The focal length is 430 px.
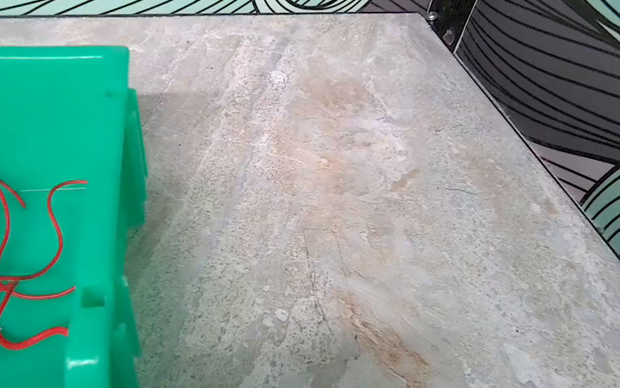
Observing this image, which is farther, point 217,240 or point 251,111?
point 251,111

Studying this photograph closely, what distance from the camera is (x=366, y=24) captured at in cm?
41.1

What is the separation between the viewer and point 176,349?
18.2cm

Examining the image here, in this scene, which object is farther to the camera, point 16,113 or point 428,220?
point 428,220

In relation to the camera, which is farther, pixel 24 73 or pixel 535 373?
pixel 535 373

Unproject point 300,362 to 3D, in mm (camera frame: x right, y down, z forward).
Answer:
(-5, 71, 191)

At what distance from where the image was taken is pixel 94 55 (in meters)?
0.180

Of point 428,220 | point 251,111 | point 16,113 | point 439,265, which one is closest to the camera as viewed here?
point 16,113

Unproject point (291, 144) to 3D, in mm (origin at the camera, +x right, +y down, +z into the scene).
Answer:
(-14, -31, 289)

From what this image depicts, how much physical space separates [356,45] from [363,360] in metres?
0.269

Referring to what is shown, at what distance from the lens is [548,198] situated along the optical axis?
11.58 inches

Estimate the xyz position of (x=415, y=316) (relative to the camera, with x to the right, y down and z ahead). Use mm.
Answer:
(50, 57, 220)

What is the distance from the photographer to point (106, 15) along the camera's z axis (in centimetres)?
39.8

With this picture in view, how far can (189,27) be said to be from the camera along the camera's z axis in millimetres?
366

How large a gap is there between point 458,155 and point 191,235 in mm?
188

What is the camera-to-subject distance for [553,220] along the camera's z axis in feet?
0.925

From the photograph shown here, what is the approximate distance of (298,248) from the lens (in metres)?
0.232

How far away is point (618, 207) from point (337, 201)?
220 mm

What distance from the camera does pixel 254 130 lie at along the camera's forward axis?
0.292 metres

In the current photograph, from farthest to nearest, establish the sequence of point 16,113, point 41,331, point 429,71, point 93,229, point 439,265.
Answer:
point 429,71 → point 439,265 → point 16,113 → point 41,331 → point 93,229

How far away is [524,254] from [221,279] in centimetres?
17.0

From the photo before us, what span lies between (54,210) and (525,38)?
405 mm

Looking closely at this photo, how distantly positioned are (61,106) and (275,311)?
13.7 centimetres
